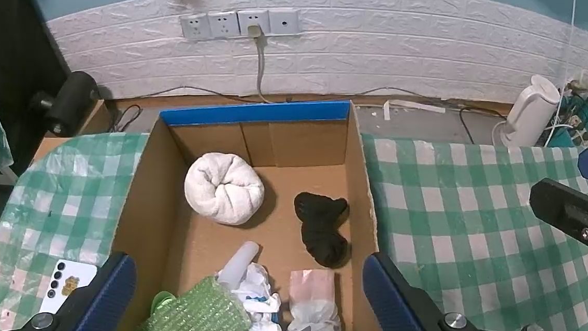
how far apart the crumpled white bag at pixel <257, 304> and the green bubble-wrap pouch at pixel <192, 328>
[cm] The distance is about 6.6 cm.
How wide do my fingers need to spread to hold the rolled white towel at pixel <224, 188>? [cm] Looks like 8.7 cm.
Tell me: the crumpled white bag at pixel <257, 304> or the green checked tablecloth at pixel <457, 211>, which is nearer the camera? The crumpled white bag is closest.
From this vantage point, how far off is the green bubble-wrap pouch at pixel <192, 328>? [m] It's 0.272 m away.
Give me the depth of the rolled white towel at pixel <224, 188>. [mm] Somewhere near 355 mm.
